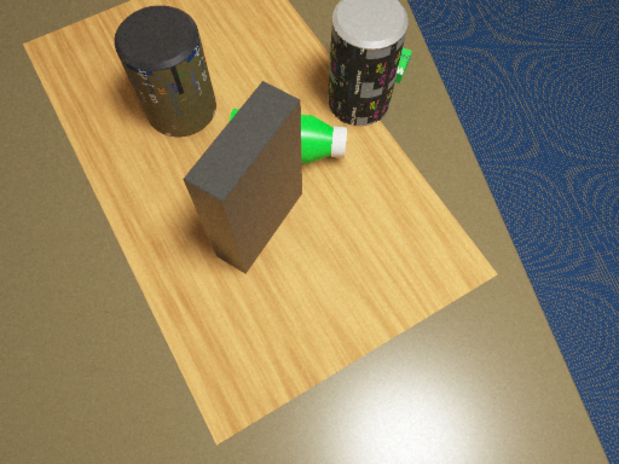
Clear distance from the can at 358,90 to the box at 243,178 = 3.6 in
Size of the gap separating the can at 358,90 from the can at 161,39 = 4.6 in
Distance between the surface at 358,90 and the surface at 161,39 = 7.2 in
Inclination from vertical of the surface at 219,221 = 0°
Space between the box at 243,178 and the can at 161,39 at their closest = 3.7 in
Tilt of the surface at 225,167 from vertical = 90°
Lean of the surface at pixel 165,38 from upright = 90°
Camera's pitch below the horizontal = 67°
